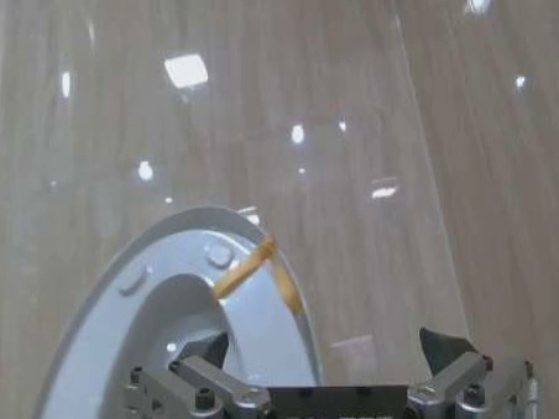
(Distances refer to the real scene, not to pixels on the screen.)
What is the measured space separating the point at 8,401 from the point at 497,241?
3.166 feet

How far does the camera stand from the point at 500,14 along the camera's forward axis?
0.501m

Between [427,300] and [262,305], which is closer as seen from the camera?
[262,305]

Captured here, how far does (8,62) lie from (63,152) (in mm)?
260

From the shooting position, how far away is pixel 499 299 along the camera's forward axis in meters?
0.605

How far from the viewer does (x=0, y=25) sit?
1095 millimetres

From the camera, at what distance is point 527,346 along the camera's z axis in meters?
0.529

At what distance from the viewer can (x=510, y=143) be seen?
0.515m

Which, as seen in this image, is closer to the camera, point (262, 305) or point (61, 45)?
point (262, 305)

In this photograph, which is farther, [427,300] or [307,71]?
[307,71]

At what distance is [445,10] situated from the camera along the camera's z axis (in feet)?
2.216

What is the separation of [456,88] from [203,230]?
464 mm

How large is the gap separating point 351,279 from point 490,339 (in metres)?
0.272

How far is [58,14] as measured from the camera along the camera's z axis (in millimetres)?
1086

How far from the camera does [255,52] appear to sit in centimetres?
99.9

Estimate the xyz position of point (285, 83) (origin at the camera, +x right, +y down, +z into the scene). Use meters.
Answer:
(0.015, -0.227, 0.968)

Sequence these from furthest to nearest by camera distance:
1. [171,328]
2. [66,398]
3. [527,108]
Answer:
[171,328] > [66,398] > [527,108]

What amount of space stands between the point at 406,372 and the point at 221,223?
1.336ft

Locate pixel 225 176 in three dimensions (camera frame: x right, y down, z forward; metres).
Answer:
(-0.121, -0.057, 0.926)

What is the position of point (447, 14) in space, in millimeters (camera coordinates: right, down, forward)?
(292, -255, 677)

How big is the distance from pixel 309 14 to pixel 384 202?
16.37 inches

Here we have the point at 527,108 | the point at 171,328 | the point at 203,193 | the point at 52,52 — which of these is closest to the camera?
the point at 527,108

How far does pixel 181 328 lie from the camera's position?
596 millimetres
